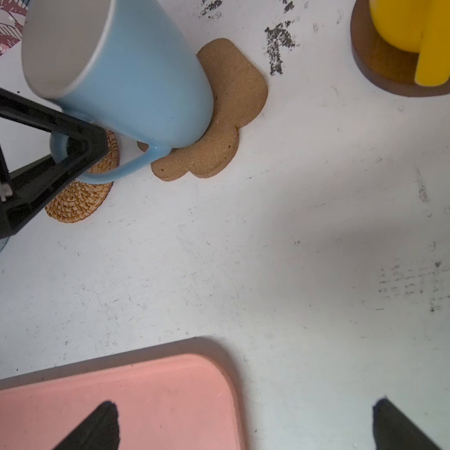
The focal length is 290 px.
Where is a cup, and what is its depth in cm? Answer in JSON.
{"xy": [426, 27], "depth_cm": 12.4}
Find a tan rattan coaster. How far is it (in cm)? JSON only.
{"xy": [78, 200], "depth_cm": 29.1}
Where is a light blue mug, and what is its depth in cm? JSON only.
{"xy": [112, 64], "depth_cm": 15.2}
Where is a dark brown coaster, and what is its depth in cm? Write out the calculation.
Pixel: (236, 80)
Endpoints: (192, 172), (241, 53)
Apparent size = √((241 − 192)² + (172 − 53)²) = 129 px
True size ≈ 10.5 cm
Distance from the camera = focal length × true size / apparent size = 290 × 10.5 / 129 = 23.6 cm
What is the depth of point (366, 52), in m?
0.198
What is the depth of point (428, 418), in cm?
15.8
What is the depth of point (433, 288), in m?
0.168
